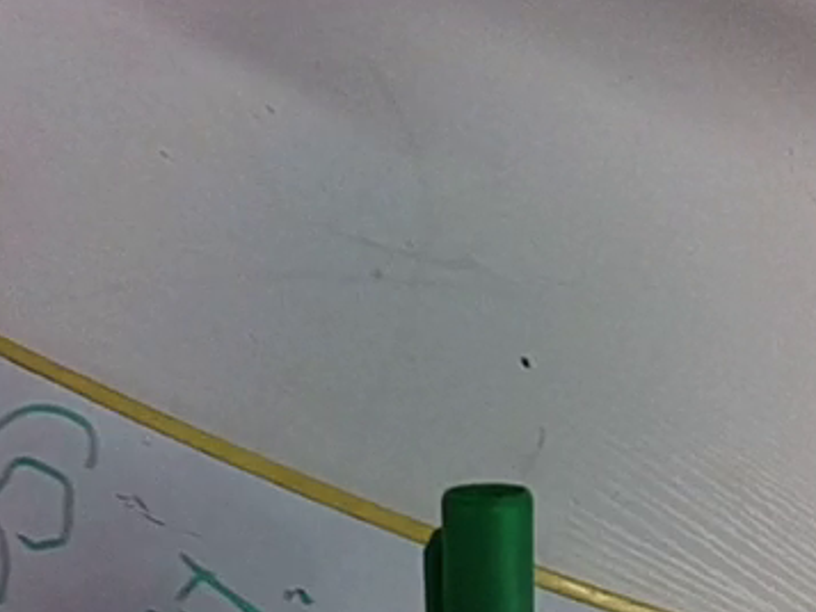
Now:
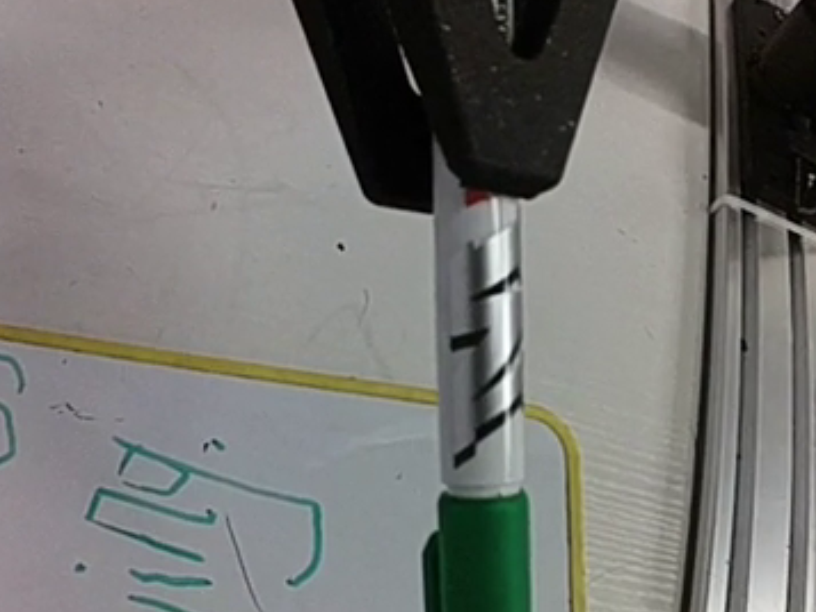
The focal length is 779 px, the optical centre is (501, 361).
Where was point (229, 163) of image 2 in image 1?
[409, 220]
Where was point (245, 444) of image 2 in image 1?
[337, 603]
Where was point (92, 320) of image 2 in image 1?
[191, 398]
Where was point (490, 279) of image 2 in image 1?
moved
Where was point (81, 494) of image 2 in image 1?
[129, 611]
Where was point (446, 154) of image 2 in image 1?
moved
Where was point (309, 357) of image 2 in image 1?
hidden
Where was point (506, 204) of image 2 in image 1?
moved
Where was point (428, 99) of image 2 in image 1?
moved
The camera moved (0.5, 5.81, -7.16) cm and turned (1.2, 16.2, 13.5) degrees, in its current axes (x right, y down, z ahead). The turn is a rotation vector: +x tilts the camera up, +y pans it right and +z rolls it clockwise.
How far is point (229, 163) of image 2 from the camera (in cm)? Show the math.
In image 1: (409, 220)
Lens distortion: too large to triangulate
Depth ~ 30.5 cm
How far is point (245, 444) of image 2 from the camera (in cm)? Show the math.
In image 1: (337, 603)
Lens distortion: too large to triangulate
Depth ~ 25.7 cm
